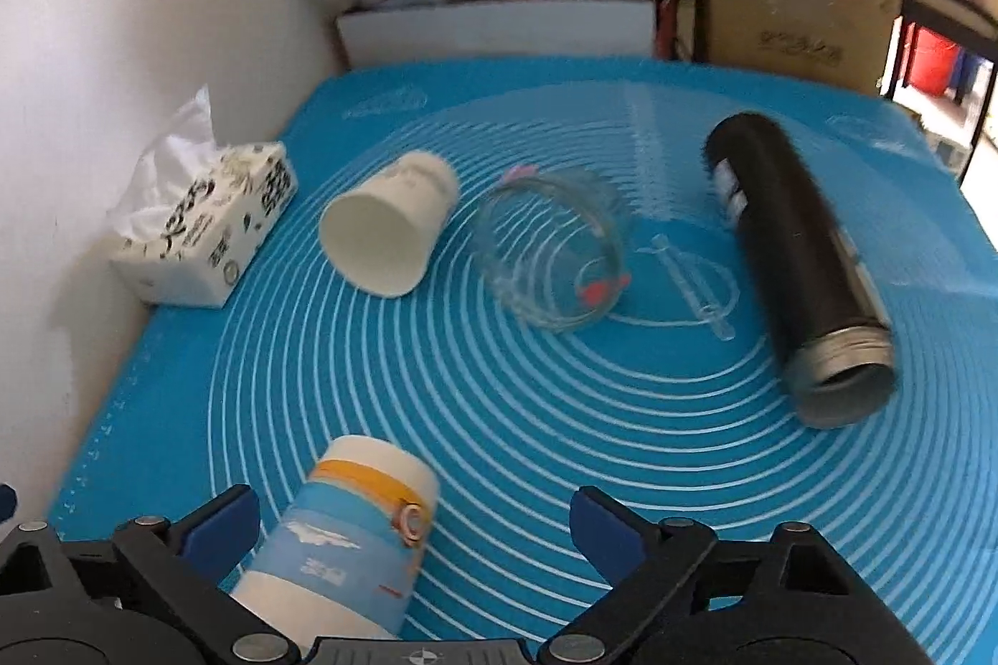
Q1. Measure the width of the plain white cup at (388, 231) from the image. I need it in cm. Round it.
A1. 6cm

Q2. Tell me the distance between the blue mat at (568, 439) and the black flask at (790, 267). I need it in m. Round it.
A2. 0.14m

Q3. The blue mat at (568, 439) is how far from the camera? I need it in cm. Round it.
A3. 25cm

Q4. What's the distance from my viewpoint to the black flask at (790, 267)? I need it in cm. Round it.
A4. 21cm

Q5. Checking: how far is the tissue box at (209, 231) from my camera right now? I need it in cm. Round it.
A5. 32cm

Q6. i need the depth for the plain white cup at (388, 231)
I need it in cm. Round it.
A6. 29cm

